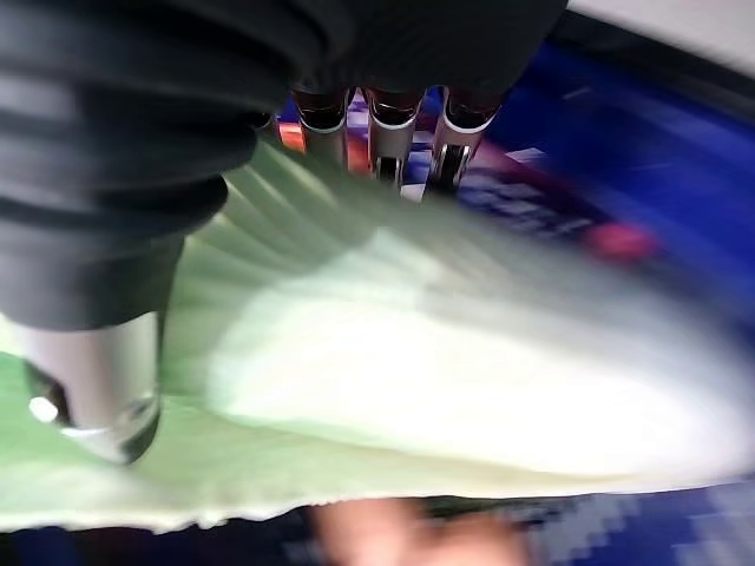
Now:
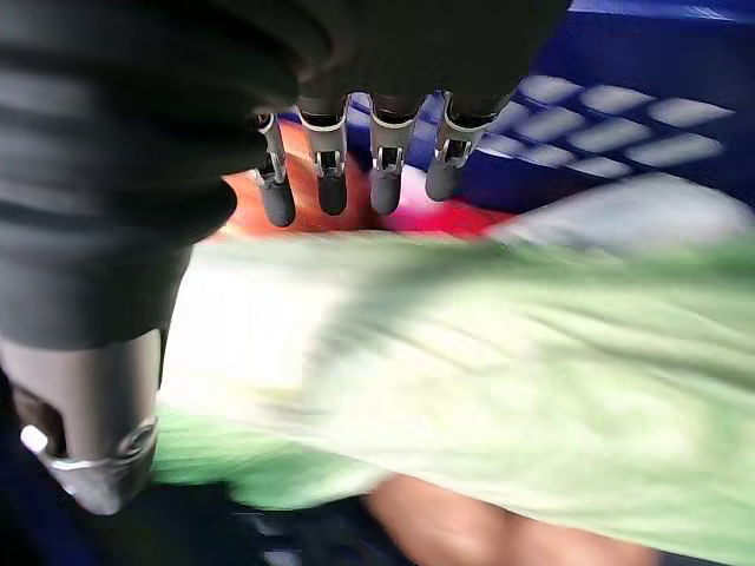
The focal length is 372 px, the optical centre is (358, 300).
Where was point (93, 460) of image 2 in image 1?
on the gripper
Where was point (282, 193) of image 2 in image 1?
moved
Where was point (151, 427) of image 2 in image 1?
on the gripper
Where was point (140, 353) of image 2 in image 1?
on the gripper
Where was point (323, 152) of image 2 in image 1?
on the gripper
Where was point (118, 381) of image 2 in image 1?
on the gripper
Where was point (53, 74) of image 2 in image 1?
on the gripper
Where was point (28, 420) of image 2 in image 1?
on the gripper
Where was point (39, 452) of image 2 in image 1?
on the gripper
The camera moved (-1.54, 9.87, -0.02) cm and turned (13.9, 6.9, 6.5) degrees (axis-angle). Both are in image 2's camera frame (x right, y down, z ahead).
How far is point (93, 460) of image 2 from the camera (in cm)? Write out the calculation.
In image 1: it moves with the camera, so can't triangulate
Depth: about 6.8 cm
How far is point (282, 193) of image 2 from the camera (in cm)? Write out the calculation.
In image 1: it moved, so can't triangulate
Depth: about 14.3 cm
